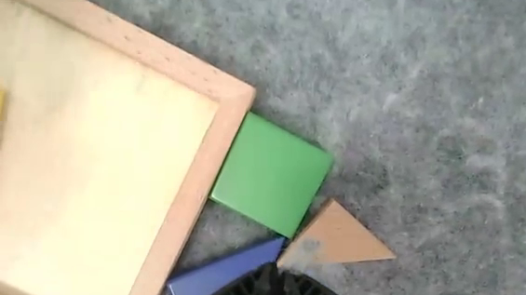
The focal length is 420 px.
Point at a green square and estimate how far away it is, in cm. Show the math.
Location: (272, 175)
Edges: (228, 154), (313, 197)
Apparent size = √((313 - 228)² + (197 - 154)²) = 95 px
True size ≈ 3.7 cm
Distance from the camera = focal length × true size / apparent size = 420 × 3.7 / 95 = 16.4 cm
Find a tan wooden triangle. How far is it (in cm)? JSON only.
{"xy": [333, 238], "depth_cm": 16.5}
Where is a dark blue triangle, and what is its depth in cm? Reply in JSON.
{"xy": [197, 284], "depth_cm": 16.3}
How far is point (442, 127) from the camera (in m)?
0.168
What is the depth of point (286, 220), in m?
0.165
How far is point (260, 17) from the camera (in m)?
0.158
